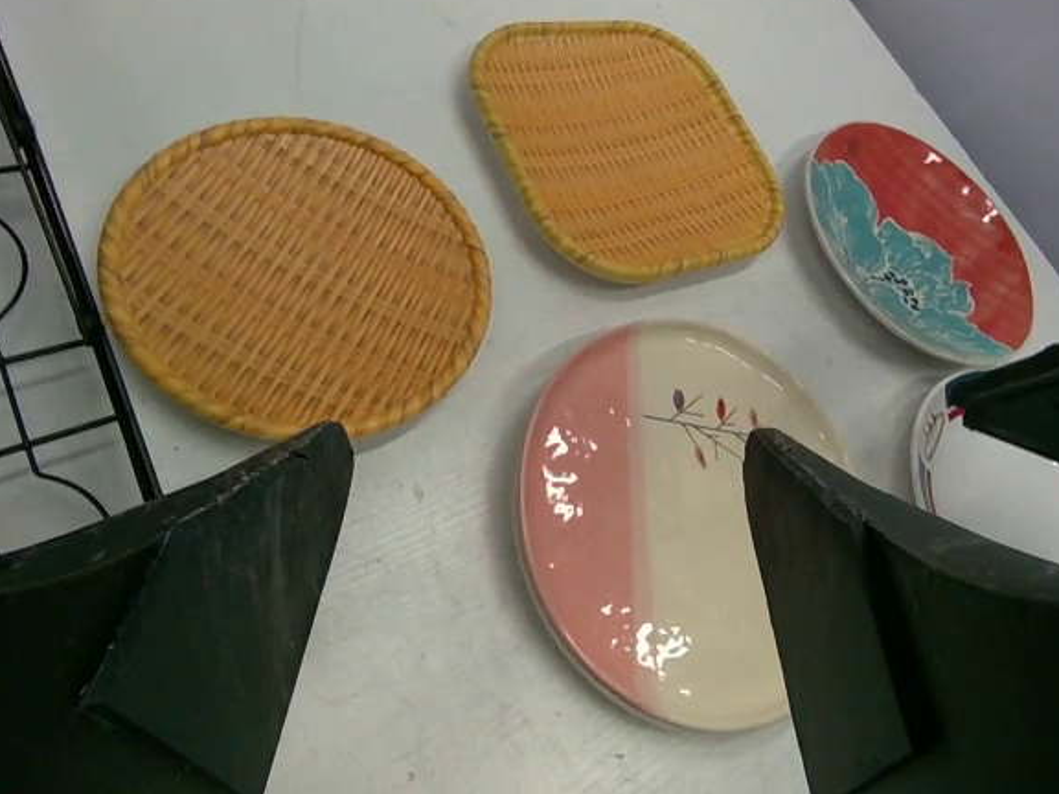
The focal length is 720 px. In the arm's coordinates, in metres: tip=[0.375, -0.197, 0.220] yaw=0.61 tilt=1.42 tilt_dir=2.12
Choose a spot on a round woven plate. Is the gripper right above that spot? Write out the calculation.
Round woven plate: at (293, 272)
Spot straight below the gripper: (375, 612)
Offset right in the picture ≈ -0.064 m
Offset up in the picture ≈ 0.153 m
Picture right, in the arm's axes = (cos(yaw), sin(yaw)) = (cos(0.61), sin(0.61)) = (0.820, 0.573)
Picture up, in the arm's axes = (-sin(yaw), cos(yaw)) = (-0.573, 0.820)
Move = offset right * picture right + offset up * picture up = -0.064 * (0.820, 0.573) + 0.153 * (-0.573, 0.820) = (-0.140, 0.089) m
Goal = tip + move = (0.375, -0.197) + (-0.140, 0.089) = (0.235, -0.108) m
Distance to move = sqrt((-0.140)^2 + 0.089^2) = 0.166 m
Lined up (within 0.02 m)? 0.166 >= 0.02, so no
